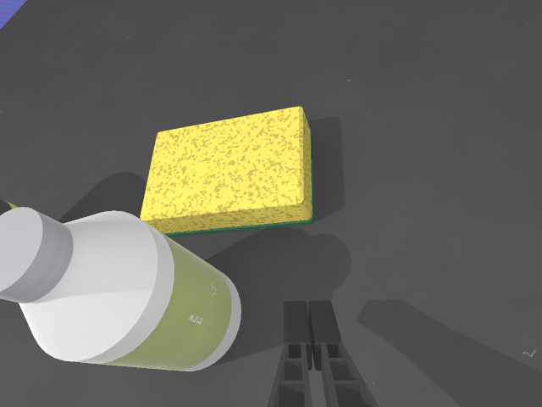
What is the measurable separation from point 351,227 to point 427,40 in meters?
0.155

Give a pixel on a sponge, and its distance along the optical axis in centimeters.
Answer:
[232,175], 22.8 centimeters

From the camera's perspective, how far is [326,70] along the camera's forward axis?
0.286m

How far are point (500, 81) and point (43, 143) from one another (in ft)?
1.262

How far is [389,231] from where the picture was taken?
0.712ft

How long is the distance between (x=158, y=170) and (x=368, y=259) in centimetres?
14.7

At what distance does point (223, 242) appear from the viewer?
24.8 cm

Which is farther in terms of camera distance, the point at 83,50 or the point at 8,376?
the point at 83,50

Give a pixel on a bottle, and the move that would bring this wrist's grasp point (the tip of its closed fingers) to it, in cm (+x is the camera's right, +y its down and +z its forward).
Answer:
(115, 292), offset (-7.3, -1.7, -3.1)

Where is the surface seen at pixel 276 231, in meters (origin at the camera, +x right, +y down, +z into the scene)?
(0.004, 0.018, 0.240)

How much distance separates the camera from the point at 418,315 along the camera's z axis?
19.3 cm

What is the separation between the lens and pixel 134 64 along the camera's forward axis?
1.203 feet

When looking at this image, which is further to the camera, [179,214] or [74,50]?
[74,50]

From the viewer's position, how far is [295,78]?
293 mm

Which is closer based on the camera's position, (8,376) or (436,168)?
(436,168)

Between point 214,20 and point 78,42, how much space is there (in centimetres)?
17.4

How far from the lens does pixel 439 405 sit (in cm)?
17.4

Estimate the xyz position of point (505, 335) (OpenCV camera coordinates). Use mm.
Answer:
(113, 63, 178)

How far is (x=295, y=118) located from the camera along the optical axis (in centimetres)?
23.3
